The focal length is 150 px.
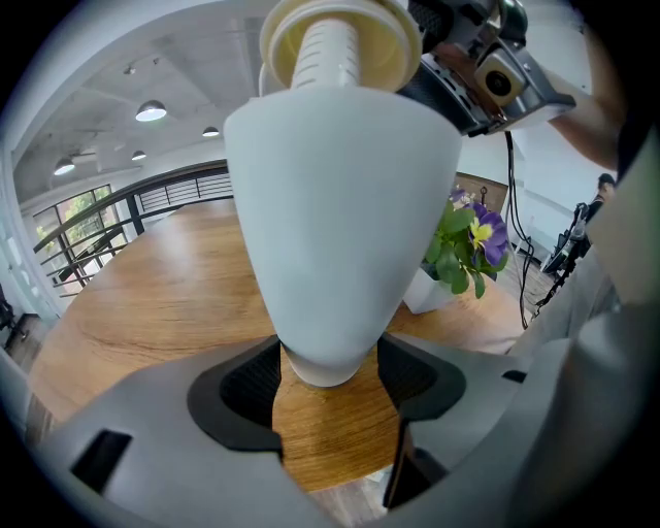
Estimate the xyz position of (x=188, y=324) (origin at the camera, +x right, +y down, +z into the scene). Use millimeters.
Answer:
(-178, 79, 149)

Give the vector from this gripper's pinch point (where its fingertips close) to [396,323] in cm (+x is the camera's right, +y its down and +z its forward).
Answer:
(7.6, 2.2, 6.6)

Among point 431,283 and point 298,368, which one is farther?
point 431,283

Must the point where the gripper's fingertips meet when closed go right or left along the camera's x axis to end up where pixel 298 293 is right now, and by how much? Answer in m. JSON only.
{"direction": "left", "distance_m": 0.018}

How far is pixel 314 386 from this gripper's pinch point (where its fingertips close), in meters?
0.058

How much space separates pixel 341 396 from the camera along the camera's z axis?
0.107m

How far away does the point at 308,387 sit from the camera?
113mm

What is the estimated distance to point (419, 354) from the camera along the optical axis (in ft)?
0.182

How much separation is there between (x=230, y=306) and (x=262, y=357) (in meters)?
0.158

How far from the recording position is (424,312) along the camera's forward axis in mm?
187

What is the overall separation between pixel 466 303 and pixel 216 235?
1.835 feet

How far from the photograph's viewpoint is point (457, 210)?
0.109 m

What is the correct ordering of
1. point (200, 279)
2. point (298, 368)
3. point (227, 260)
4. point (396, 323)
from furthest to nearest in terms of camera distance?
point (227, 260), point (200, 279), point (396, 323), point (298, 368)

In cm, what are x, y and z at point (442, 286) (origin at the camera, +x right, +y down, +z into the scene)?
(12.8, 2.7, 15.0)

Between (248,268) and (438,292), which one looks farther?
(248,268)

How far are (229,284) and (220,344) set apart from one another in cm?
10.3

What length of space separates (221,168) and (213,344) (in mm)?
990

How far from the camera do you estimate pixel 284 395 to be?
105 mm

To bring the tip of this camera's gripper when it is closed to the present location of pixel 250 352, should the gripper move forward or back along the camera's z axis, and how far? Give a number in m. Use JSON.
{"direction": "back", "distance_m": 0.050}

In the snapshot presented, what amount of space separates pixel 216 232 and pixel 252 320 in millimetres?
332

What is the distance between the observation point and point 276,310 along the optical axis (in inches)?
2.40

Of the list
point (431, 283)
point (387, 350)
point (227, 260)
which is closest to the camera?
point (387, 350)

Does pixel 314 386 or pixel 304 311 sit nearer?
pixel 304 311

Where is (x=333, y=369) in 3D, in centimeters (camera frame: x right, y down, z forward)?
(0.3, 6.5, 8.3)

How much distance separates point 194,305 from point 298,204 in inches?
9.48

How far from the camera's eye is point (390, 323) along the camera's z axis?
0.578 feet

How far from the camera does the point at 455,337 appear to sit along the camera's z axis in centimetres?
15.4
